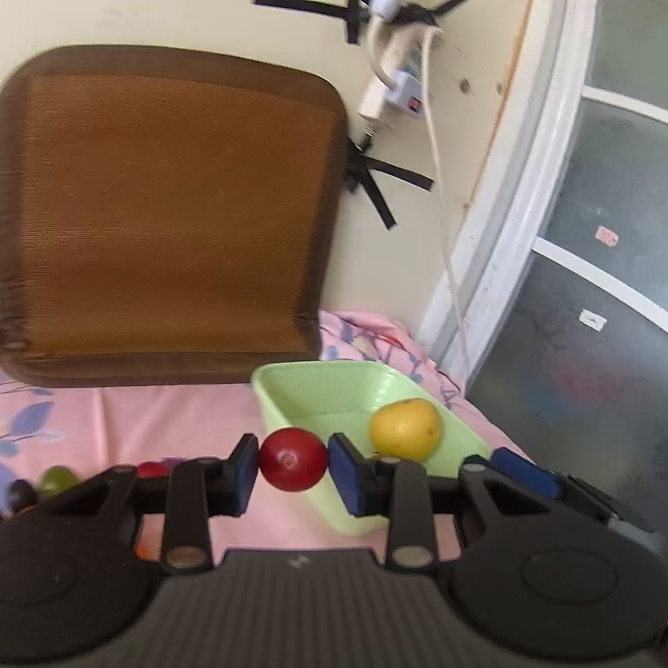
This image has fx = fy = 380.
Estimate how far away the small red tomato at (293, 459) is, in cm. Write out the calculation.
True span ≈ 2.5 cm
Edges: (293, 427), (293, 491)
Span in the image = 491 − 427 = 64 px
Depth = focal length × true span / span in the image = 380 × 2.5 / 64 = 14.8 cm
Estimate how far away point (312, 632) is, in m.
0.04
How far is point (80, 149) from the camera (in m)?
0.28
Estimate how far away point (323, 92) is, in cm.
34.6
